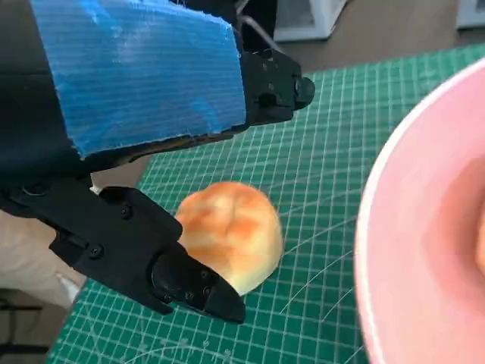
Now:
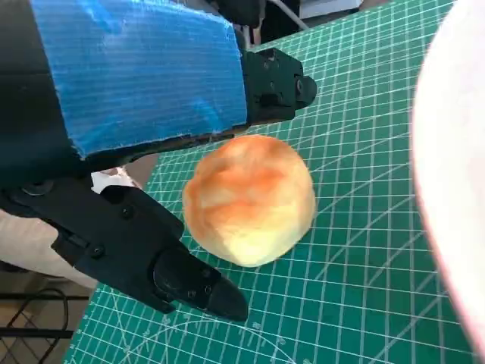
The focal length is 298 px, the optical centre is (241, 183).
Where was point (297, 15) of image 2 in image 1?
[271, 37]
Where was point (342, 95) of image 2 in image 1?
[309, 146]
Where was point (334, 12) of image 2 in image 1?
[306, 40]
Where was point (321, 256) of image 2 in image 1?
[285, 293]
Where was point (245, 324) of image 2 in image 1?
[218, 350]
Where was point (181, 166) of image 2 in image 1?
[160, 195]
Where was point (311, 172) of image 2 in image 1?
[280, 216]
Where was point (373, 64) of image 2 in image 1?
[337, 122]
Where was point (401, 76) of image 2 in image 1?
[358, 137]
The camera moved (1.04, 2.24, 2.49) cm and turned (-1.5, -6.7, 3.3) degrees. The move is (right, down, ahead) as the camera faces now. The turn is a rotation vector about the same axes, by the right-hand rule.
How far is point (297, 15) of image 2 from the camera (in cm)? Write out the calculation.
In image 1: (271, 37)
Lens distortion: small
Corrected for the turn = (271, 37) rotated by (1.5, 6.7, -3.3) degrees = (298, 22)
Disparity in y = 22 - 15 = 7 px, too small to triangulate
Depth ≈ 129.5 cm
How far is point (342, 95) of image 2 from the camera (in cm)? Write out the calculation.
In image 1: (309, 146)
Lens distortion: small
Corrected for the turn = (309, 146) rotated by (1.5, 6.7, -3.3) degrees = (345, 132)
Disparity in y = 132 - 95 = 37 px
Pixels from centre = 132 - 183 = -51 px
Depth = (focal length * move down - pixels from centre * move ahead) / disparity = (298 * 2.24 - (-51) * 2.49) / 37 = (667.52 - (-126.99)) / 37 = 794.51 / 37 = 21.5 cm
